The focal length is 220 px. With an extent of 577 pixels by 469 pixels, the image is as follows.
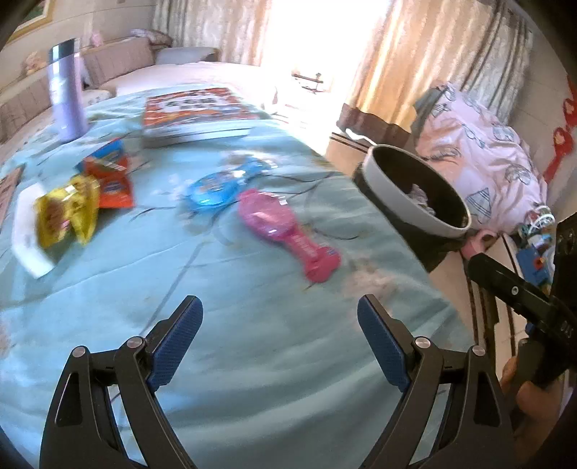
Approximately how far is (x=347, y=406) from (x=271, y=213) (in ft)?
0.532

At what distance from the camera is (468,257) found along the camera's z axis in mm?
982

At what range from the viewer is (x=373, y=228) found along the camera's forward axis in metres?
0.217

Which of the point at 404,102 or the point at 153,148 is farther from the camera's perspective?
the point at 404,102

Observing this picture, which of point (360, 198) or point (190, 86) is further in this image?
point (190, 86)

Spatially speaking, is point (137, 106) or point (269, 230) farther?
point (137, 106)

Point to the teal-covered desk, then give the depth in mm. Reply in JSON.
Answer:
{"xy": [252, 361], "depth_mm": 124}

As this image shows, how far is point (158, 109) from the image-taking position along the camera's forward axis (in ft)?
0.871

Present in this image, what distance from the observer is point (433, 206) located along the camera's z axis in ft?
1.148

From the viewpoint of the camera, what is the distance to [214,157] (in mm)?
251

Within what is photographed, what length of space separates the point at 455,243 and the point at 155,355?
33.8 cm

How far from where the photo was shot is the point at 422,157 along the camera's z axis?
1104 millimetres

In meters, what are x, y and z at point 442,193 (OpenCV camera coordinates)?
(0.310, -0.083, 0.330)

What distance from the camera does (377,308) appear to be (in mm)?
92

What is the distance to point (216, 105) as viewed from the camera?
0.991 ft

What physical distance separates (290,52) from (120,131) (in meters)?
3.334

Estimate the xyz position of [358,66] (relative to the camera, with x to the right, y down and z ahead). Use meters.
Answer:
(0.634, -1.348, 1.288)

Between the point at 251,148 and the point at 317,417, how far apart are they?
0.293 meters
